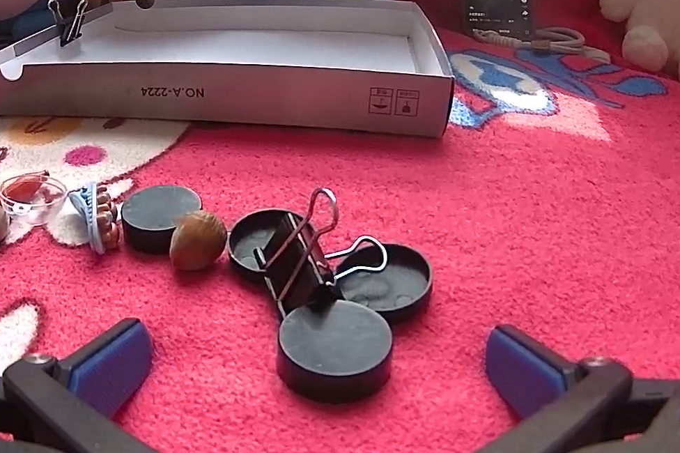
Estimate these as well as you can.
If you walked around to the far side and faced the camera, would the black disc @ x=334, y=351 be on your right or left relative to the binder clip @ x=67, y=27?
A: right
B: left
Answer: B: left
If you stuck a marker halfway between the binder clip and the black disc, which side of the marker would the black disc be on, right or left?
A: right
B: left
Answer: A: right
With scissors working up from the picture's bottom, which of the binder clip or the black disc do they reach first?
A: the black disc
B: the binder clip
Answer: A: the black disc
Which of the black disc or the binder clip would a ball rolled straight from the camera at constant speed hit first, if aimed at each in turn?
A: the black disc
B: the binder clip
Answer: A: the black disc
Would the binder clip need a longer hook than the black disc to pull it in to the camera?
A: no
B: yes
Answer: B: yes
